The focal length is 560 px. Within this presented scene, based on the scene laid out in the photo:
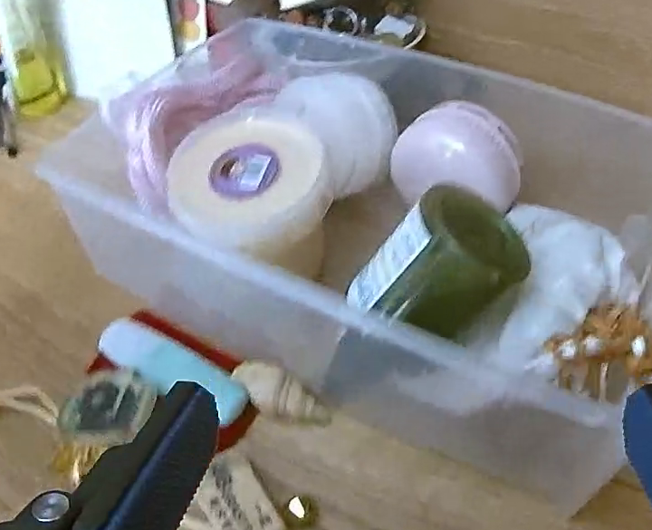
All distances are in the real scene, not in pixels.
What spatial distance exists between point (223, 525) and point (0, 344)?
15.8 centimetres

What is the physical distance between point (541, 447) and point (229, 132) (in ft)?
0.56

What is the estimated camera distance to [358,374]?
185 mm

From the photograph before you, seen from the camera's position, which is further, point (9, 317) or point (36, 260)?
point (36, 260)

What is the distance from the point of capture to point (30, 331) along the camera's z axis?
0.26 meters

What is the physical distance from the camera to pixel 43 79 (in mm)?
387

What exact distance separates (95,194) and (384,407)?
13.7 centimetres

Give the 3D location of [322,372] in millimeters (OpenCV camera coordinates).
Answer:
(-2, 39, 200)

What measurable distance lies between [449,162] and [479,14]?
0.549 feet

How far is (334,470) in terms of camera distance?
204 mm

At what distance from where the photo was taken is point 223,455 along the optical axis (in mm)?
199

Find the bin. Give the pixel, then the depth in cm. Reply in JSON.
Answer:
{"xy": [210, 266], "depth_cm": 18.5}

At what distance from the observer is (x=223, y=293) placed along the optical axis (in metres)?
0.20

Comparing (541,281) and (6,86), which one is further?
(6,86)

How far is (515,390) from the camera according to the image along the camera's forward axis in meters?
0.14

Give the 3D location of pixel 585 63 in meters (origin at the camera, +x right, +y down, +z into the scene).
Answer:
(0.168, -0.134, 0.324)

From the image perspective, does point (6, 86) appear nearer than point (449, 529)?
No

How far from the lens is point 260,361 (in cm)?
22.3
